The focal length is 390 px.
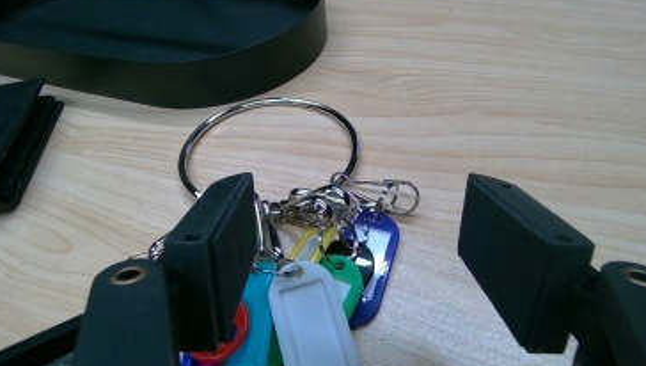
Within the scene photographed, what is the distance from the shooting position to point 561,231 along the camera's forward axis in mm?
72

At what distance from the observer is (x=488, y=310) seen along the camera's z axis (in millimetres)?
130

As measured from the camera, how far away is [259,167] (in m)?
0.185

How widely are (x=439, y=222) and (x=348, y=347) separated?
6.6 centimetres

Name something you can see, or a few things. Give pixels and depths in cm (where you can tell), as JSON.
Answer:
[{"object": "key ring", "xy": [263, 103]}, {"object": "tray wall", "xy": [173, 82], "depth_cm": 20.9}, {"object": "tags", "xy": [315, 322], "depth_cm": 11.6}]

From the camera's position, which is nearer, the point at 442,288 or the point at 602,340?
the point at 602,340

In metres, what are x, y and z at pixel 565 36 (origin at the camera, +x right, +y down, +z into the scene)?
(0.153, -0.093, 0.242)

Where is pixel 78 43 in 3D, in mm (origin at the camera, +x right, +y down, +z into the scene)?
(-183, -105, 291)

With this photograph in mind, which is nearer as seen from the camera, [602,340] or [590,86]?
[602,340]

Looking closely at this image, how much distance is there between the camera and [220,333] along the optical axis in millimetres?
74

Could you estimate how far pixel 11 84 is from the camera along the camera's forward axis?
9.15 inches

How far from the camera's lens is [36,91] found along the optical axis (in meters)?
0.225

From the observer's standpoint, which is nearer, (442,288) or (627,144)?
(442,288)

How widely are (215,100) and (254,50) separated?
36 millimetres

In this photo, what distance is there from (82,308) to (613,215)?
20.8 centimetres

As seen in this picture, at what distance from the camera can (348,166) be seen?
174mm

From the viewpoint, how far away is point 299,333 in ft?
0.375

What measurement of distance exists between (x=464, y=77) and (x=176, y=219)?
0.173 meters
